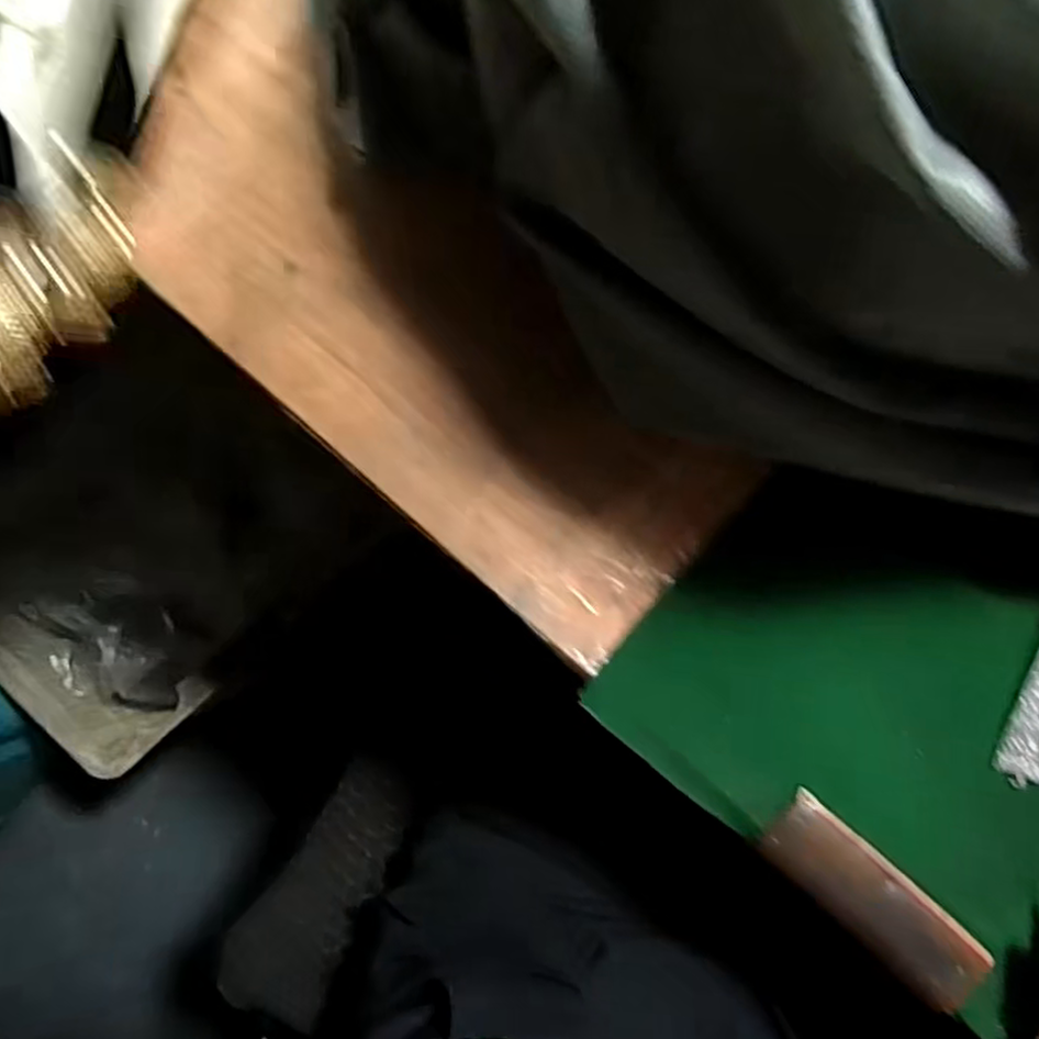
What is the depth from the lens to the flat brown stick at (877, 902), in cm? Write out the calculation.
Edge pixels: (780, 812), (975, 991)
Actual span across the view ≈ 12.0 cm
Span in pixels = √((975 − 780)² + (991 − 812)²) = 265 px
Focal length ≈ 760 px
Distance from the camera = focal length × actual span ÷ span in pixels = 760 × 12.0 ÷ 265 = 34.4 cm
